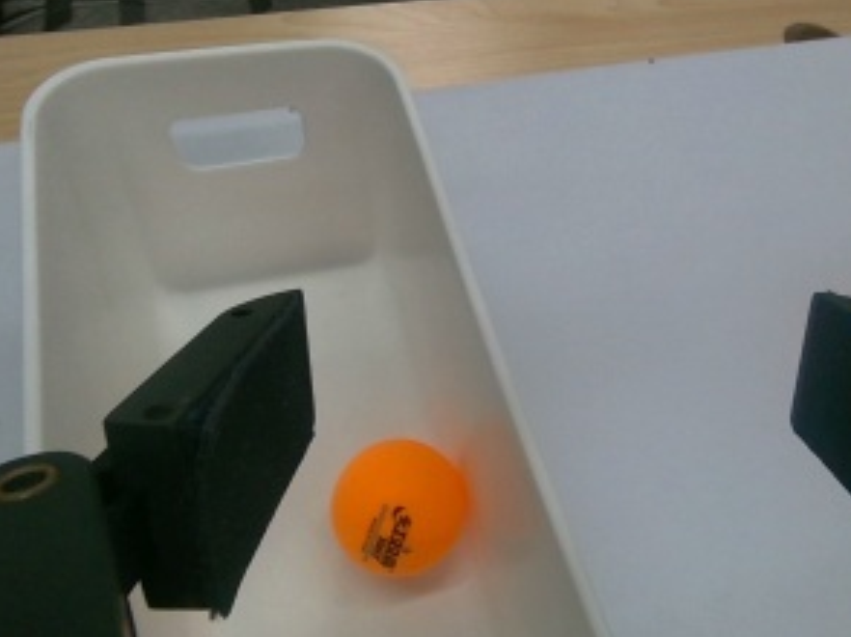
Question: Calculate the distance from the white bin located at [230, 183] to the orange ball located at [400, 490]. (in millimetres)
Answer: About 119 millimetres apart.

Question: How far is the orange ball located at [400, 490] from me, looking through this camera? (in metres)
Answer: Close to 0.181 metres.

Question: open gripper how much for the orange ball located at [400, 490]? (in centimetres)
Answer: 3.7 centimetres wide.

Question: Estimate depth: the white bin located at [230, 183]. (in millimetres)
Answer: Maybe 214 millimetres.

